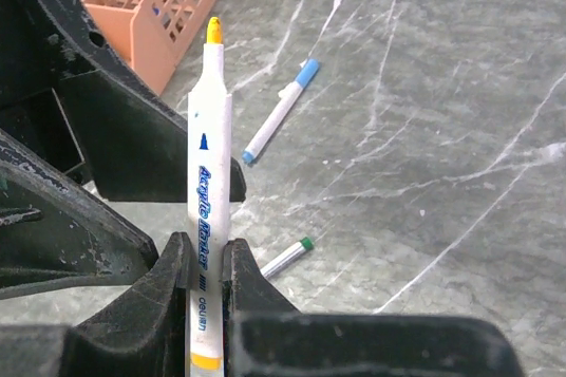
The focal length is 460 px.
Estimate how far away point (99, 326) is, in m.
0.078
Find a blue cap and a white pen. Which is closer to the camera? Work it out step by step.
Blue cap: pixel (309, 68), depth ~ 45.2 cm
White pen: pixel (207, 98), depth ~ 12.7 cm
Compare the depths: 12.7 < 45.2
Closer: white pen
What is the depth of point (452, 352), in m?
0.033
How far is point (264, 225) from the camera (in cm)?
40.5
